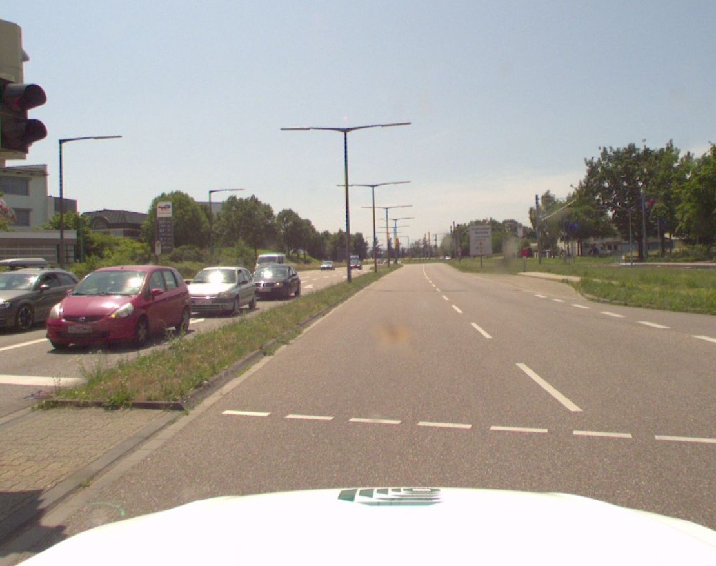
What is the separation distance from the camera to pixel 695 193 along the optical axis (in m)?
54.4

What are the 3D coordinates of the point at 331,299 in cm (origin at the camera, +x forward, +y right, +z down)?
(2142, -83, 55)

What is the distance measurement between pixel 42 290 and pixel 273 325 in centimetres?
713

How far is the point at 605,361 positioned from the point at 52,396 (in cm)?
729

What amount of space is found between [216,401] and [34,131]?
11.2 ft

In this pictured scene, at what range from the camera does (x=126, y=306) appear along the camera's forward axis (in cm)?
1167

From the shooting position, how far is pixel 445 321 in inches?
612

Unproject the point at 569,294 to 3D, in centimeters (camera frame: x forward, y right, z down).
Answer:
(2583, 886, 47)

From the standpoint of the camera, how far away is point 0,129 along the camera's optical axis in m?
4.77

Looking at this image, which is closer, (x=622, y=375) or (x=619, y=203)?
(x=622, y=375)

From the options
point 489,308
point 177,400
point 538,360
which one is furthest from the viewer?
point 489,308

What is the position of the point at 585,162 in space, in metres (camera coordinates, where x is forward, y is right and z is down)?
(71.53, 26.73, -13.90)

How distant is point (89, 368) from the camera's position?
945 centimetres

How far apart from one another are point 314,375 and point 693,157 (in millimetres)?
71097

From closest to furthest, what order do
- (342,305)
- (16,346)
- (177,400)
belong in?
(177,400) < (16,346) < (342,305)

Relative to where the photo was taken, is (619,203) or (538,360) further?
(619,203)

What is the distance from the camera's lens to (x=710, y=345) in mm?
10469

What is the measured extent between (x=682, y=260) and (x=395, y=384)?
5883 centimetres

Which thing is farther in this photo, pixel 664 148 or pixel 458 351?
pixel 664 148

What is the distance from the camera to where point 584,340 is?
11.4m

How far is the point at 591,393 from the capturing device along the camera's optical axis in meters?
6.96

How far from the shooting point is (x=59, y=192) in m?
36.4

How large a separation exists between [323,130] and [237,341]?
26.0 metres
